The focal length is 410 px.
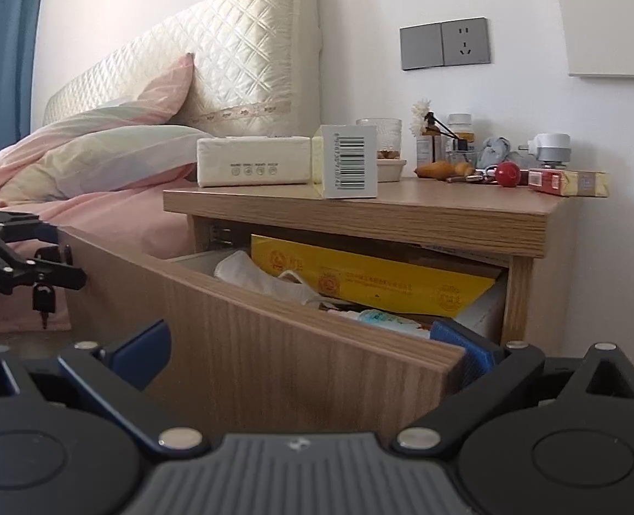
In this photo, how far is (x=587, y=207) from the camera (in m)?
0.535

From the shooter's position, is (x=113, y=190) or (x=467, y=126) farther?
(x=467, y=126)

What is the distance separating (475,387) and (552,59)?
0.648 meters

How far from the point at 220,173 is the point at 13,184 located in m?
0.350

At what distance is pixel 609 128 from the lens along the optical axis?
0.482 m

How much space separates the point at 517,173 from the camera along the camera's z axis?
1.329ft

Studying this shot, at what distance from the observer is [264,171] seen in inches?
18.05

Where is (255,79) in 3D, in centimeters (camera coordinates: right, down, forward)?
(-11.7, -34.2, 72.7)

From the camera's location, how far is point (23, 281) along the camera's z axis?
9.55 inches

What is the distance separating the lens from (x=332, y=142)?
0.871 feet

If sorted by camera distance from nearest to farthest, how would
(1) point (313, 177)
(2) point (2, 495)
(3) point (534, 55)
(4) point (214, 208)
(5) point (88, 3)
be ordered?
1. (2) point (2, 495)
2. (4) point (214, 208)
3. (1) point (313, 177)
4. (3) point (534, 55)
5. (5) point (88, 3)

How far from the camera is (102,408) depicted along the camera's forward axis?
6.5cm

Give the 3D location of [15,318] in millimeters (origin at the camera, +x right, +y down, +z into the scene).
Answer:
(-340, 77, 366)

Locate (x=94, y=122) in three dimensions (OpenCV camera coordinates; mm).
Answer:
(-415, -247, 650)

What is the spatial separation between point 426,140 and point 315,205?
0.415 metres

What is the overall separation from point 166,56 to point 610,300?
3.695 ft

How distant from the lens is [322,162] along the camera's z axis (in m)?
0.272

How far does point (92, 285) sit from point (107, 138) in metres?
0.381

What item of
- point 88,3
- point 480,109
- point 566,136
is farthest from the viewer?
point 88,3

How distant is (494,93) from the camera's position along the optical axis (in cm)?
59.0

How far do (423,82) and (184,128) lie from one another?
0.423 meters

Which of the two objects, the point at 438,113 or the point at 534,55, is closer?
the point at 534,55

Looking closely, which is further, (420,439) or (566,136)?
(566,136)
